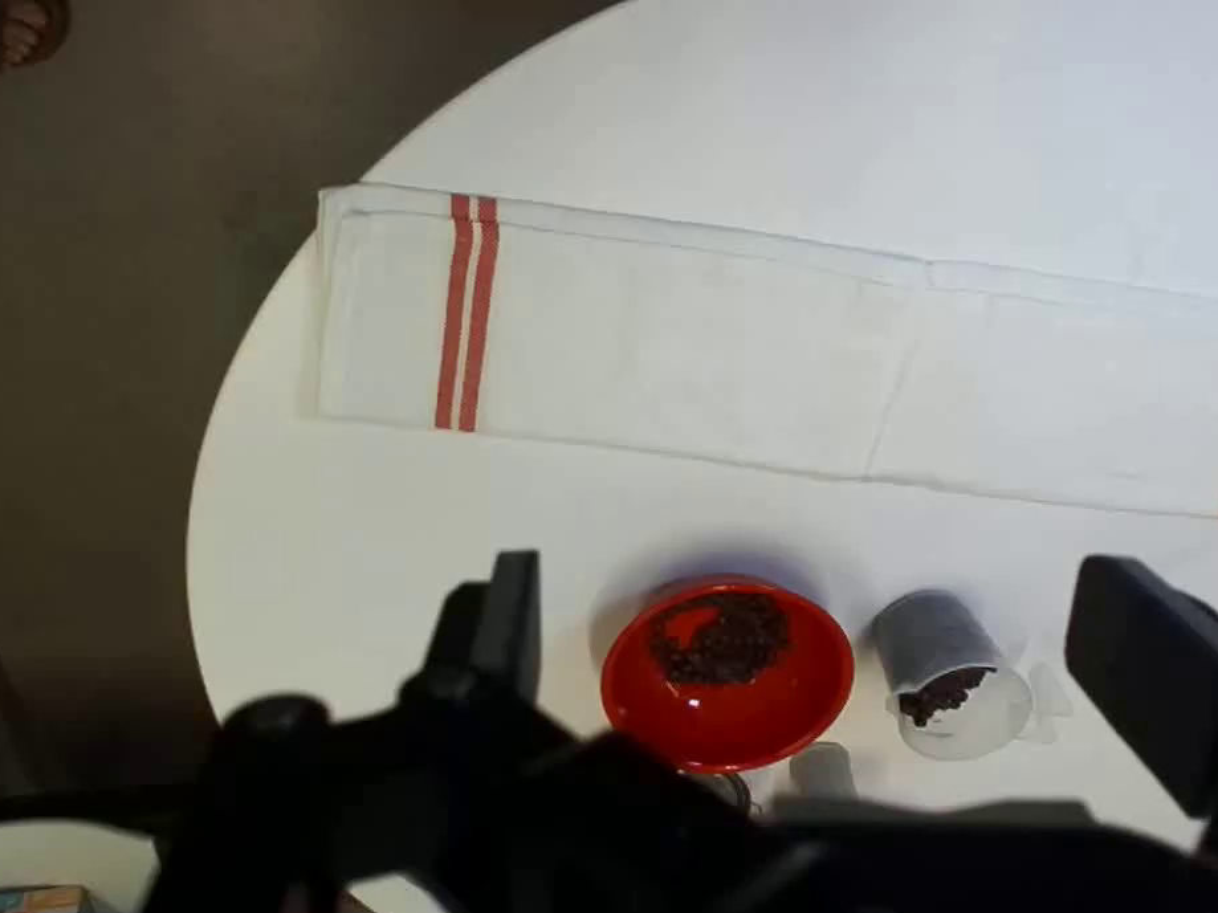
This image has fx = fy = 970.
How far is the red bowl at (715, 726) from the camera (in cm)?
69.5
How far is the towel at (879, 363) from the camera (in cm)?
61.1
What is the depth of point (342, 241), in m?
0.532
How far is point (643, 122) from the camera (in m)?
0.505
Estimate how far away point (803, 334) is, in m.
0.564
